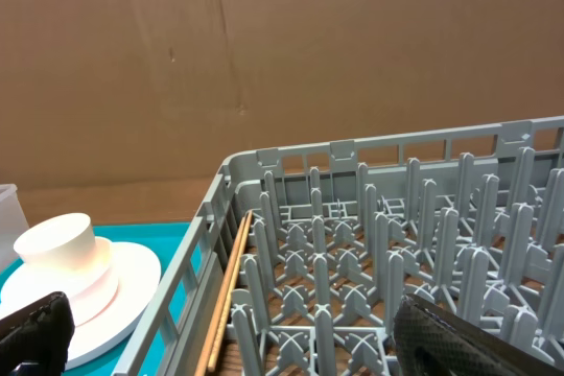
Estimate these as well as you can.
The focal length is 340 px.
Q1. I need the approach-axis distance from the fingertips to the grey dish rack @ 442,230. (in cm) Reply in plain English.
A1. Projected onto the approach axis, the distance from the fingertips to the grey dish rack @ 442,230 comes to 17.1cm.

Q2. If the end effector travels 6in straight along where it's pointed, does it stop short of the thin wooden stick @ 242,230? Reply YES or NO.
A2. YES

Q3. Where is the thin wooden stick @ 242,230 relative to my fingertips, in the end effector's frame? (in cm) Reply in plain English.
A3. The hand-frame displacement from the fingertips to the thin wooden stick @ 242,230 is 1.1cm right, 15.7cm down and 29.6cm forward.

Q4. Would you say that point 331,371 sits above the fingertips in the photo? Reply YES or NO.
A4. NO.

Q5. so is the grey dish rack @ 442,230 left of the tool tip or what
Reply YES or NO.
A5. NO

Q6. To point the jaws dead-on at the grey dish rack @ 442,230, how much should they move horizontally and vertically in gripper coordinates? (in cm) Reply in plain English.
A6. Aligning the claw with the grey dish rack @ 442,230 in the gripper frame takes 17.5cm right and 8.0cm down.

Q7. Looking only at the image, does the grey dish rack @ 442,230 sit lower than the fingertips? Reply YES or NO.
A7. NO.

